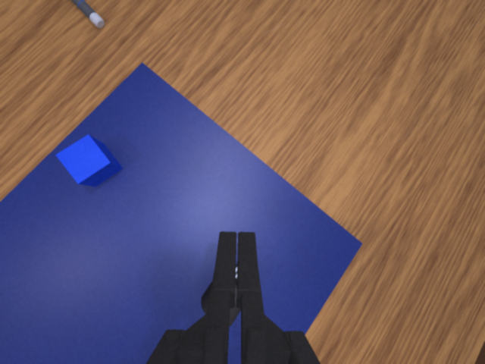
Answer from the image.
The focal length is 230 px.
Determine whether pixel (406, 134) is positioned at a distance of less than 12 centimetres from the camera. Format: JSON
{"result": false}
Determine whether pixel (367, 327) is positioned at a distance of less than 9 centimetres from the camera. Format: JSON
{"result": false}
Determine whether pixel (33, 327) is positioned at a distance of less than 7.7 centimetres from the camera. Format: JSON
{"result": false}
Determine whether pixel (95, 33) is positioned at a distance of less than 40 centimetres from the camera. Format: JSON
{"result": true}
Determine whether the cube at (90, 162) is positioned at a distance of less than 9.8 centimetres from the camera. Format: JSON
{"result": false}
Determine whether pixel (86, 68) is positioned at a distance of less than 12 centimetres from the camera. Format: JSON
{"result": false}
